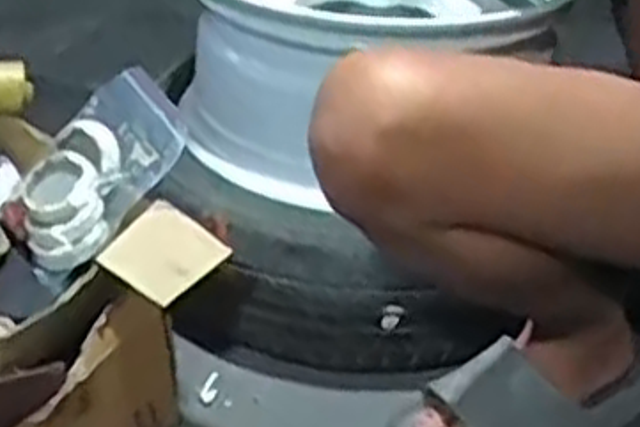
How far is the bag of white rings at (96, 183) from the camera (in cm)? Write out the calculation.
Endpoints: (164, 92), (29, 251)
Actual size ≈ 18.9 cm
Size in the image = √((164 − 29)² + (251 − 92)²) = 209 px
Focal length ≈ 1140 px
Depth = focal length × actual size / size in the image = 1140 × 18.9 / 209 = 103.1 cm
